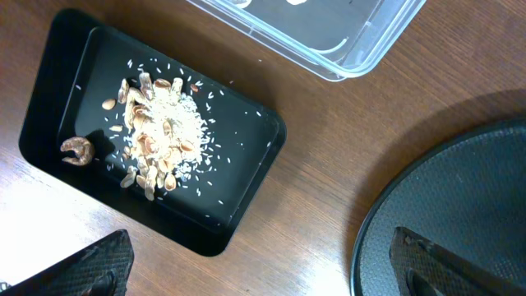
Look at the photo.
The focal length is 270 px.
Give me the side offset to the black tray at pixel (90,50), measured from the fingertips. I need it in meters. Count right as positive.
-0.202

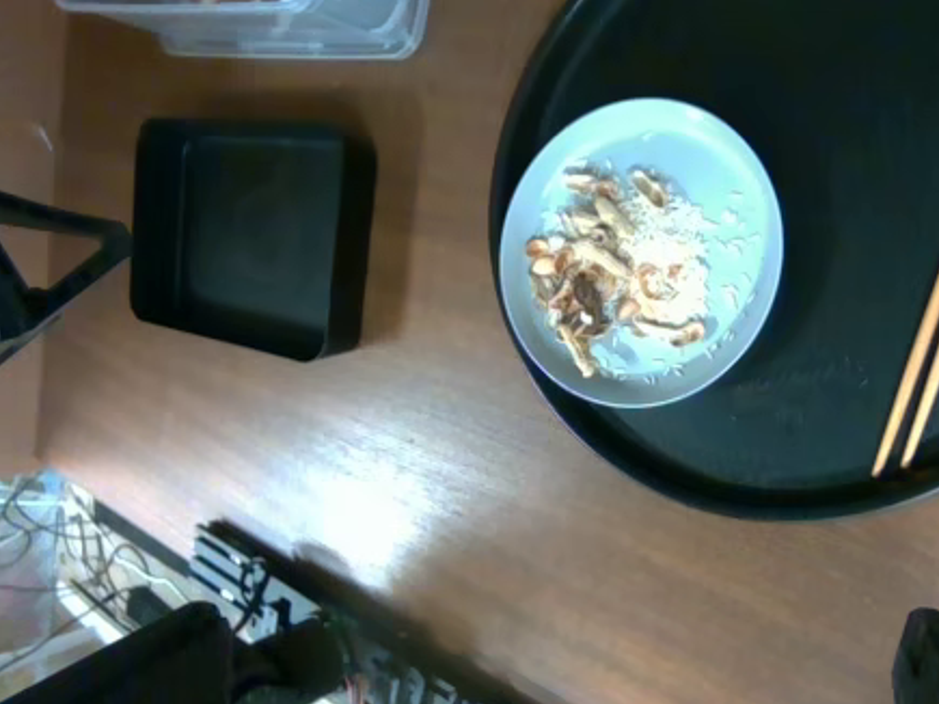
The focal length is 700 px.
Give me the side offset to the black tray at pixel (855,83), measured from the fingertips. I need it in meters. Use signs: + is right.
+0.160

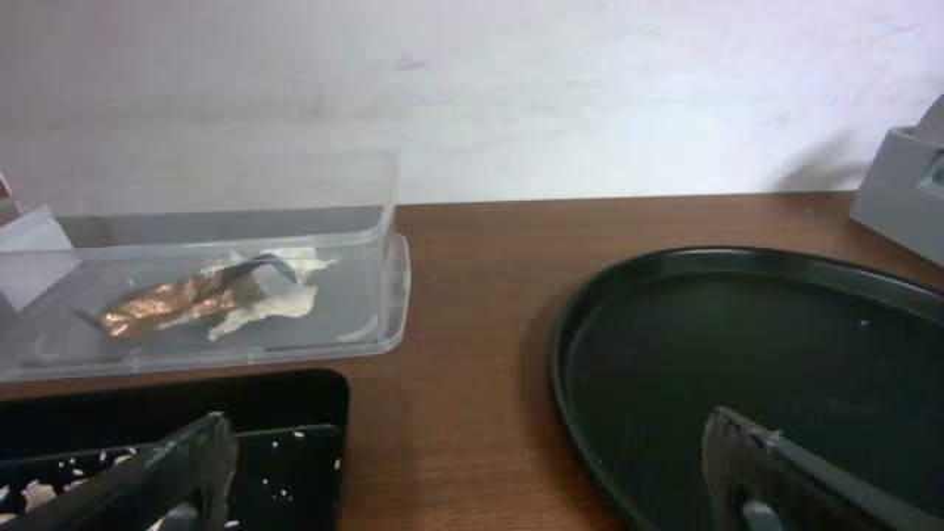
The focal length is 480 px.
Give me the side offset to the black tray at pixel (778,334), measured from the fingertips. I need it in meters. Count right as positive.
+0.242

